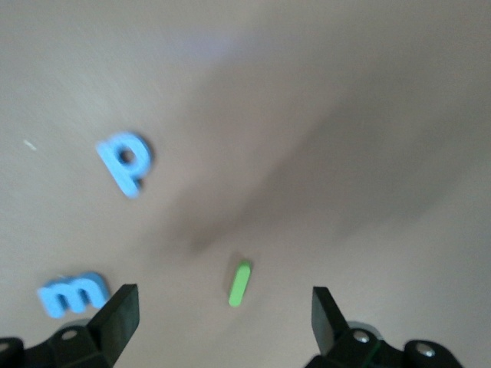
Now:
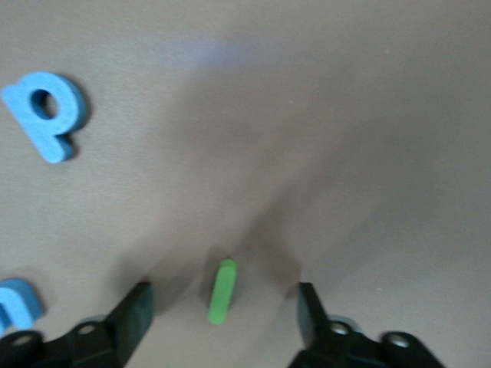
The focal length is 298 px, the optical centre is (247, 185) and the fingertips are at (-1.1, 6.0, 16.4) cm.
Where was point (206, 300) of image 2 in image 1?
[227, 289]
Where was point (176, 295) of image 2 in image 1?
[205, 286]
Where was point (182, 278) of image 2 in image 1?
[210, 274]
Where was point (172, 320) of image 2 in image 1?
[200, 303]
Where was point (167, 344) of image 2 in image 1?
[196, 320]
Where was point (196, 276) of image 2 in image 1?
[220, 272]
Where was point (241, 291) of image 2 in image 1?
[252, 283]
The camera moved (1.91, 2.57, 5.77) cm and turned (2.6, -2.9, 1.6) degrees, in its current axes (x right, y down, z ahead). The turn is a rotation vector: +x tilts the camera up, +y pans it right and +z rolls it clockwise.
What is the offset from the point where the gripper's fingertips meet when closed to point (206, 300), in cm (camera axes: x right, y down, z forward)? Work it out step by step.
Match in image 1: (227, 289)
Lens distortion: small
Without the rotation = (227, 289) rotated by (-2.6, 2.9, -1.6) degrees = (245, 305)
Disparity in x = 245 - 206 = 39 px
Pixels from centre = 245 - 247 = -2 px
Depth = (focal length * move right - pixels from centre * move ahead) / disparity = (298 * 1.91 - (-2) * 5.77) / 39 = (569.18 - (-11.54)) / 39 = 580.72 / 39 = 14.9 cm
Right of the camera = (x - centre x) * depth / focal length = (206 - 247) * 14.9 / 298 = -2.0 cm
Down from the camera = (y - centre y) * depth / focal length = (300 - 185) * 14.9 / 298 = 5.8 cm
From the fingertips = (right, down, depth) - fingertips = (-2.0, 5.8, 14.9) - (-1.1, 6.0, 16.4) = (-0.9, -0.2, -1.5) cm
Is that point where the fingertips would close? yes
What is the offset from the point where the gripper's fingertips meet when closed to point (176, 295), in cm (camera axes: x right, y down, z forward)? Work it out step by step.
Match in image 1: (205, 286)
Lens distortion: small
Without the rotation = (205, 286) rotated by (-2.6, 2.9, -1.6) degrees = (223, 302)
Disparity in x = 223 - 176 = 47 px
Pixels from centre = 223 - 247 = -24 px
Depth = (focal length * move right - pixels from centre * move ahead) / disparity = (298 * 1.91 - (-24) * 5.77) / 47 = (569.18 - (-138.48)) / 47 = 707.66 / 47 = 15.1 cm
Right of the camera = (x - centre x) * depth / focal length = (176 - 247) * 15.1 / 298 = -3.6 cm
Down from the camera = (y - centre y) * depth / focal length = (295 - 185) * 15.1 / 298 = 5.6 cm
From the fingertips = (right, down, depth) - fingertips = (-3.6, 5.6, 15.1) - (-1.1, 6.0, 16.4) = (-2.5, -0.4, -1.3) cm
Is that point where the fingertips would close? maybe
